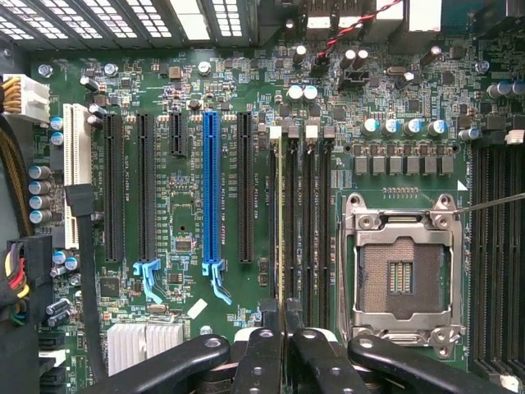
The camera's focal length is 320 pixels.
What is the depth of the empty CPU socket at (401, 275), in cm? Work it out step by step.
True size ~ 6.6 cm
Opposite edges: (354, 276), (461, 274)
Size in the image = sqrt((461 - 354)**2 + (276 - 274)**2) = 107 px
Distance = focal length * true size / size in the image = 320 * 6.6 / 107 = 19.7 cm
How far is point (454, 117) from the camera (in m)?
0.20
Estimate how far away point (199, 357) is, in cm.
9.4
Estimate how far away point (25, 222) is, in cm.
19.9
